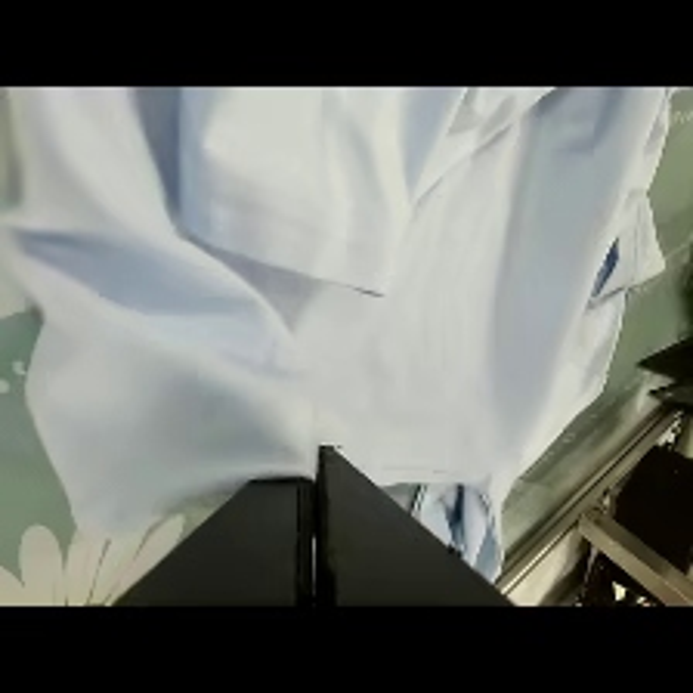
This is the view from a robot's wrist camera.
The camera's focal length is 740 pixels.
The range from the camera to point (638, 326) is 0.59 m.
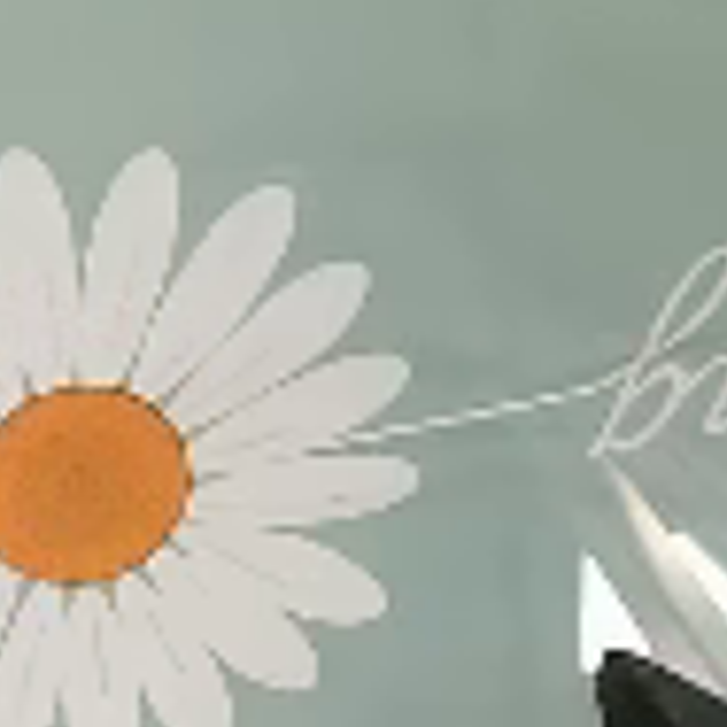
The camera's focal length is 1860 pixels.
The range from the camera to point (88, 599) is 0.32 m.
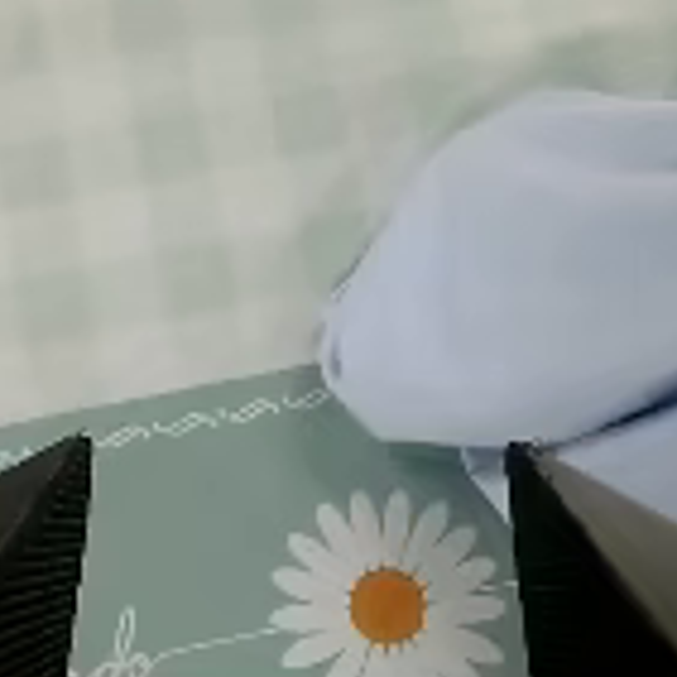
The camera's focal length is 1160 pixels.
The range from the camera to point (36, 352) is 0.61 m.
